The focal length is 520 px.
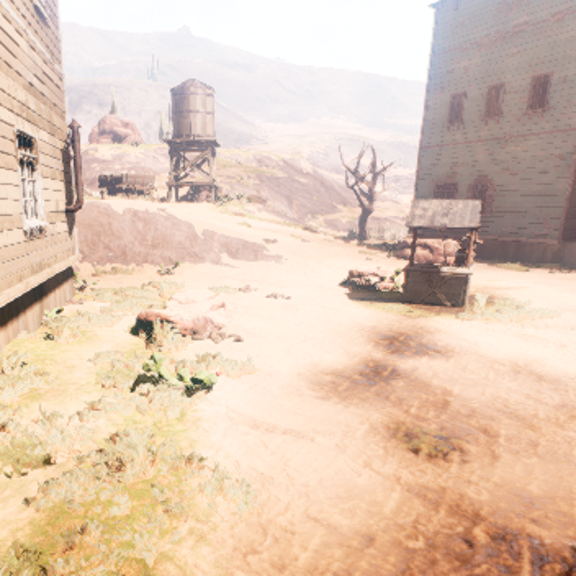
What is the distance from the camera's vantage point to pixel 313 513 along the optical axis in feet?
12.5

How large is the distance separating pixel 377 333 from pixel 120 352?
15.5 feet

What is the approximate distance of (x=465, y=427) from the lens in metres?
5.66

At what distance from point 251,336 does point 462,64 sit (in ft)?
72.1

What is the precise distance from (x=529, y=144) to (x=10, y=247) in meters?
21.9

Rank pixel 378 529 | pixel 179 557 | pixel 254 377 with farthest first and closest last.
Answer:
pixel 254 377 → pixel 378 529 → pixel 179 557

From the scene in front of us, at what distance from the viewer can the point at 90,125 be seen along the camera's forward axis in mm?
73940

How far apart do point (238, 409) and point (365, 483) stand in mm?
1918

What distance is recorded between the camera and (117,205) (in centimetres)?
1981

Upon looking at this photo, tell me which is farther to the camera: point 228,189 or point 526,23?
point 228,189

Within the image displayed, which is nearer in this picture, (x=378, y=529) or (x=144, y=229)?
(x=378, y=529)

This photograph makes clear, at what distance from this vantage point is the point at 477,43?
2616 cm

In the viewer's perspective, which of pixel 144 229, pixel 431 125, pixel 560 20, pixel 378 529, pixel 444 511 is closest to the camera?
pixel 378 529

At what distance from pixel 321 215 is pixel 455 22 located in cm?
2196

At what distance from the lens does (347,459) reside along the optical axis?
476 centimetres

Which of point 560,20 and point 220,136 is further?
point 220,136

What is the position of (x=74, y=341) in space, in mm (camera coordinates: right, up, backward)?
(-3616, -904, -8408)

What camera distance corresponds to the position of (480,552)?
11.5 feet

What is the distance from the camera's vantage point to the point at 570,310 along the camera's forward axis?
12.3m

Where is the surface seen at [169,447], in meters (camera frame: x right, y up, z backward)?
(-1.11, -1.49, -4.60)

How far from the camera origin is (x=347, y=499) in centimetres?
403

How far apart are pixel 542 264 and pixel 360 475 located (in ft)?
66.9

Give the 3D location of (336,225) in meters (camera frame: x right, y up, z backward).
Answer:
(3.70, 4.86, -46.58)
